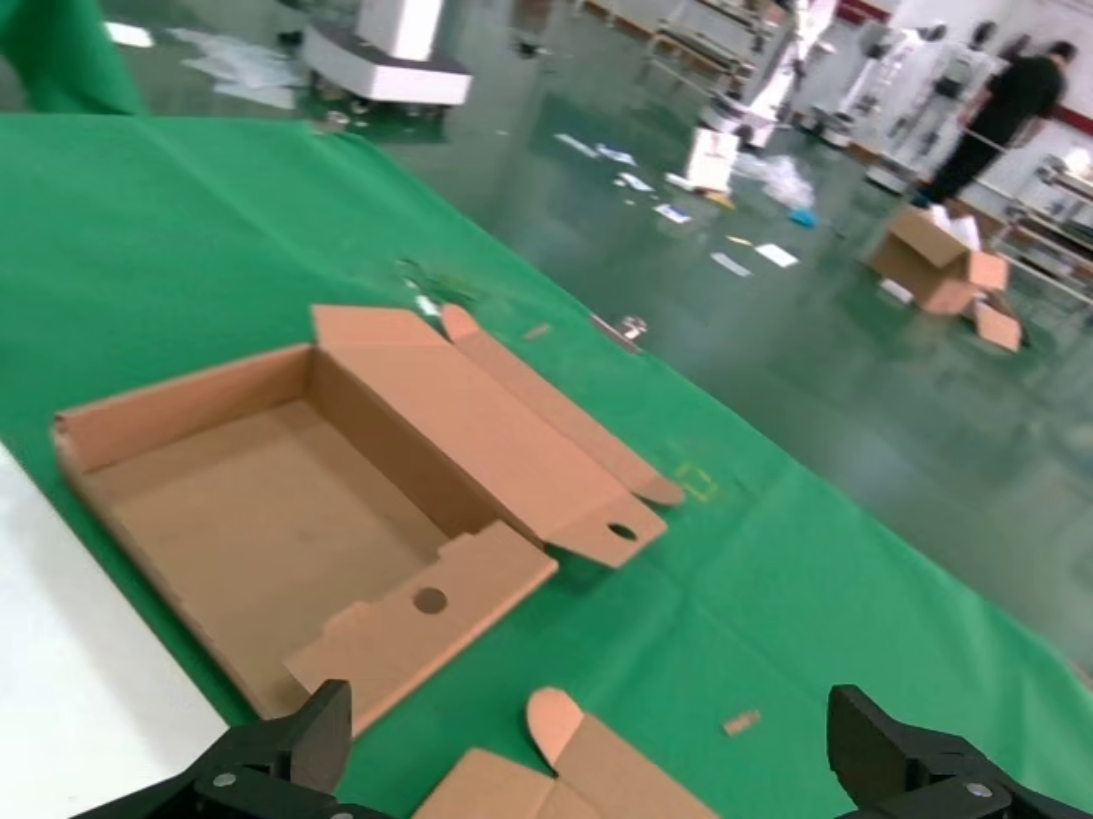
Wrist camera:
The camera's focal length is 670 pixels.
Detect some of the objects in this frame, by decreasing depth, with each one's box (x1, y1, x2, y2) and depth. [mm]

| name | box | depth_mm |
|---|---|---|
| clear plastic bag | [733, 154, 815, 212] | 4788 |
| open brown cardboard box | [869, 206, 1008, 316] | 3586 |
| white wheeled robot base | [302, 22, 471, 109] | 2792 |
| white paper sheet | [213, 82, 295, 109] | 2757 |
| open brown cardboard box | [55, 307, 683, 732] | 478 |
| small cardboard scrap | [724, 710, 762, 737] | 460 |
| open brown cardboard box | [413, 689, 716, 819] | 391 |

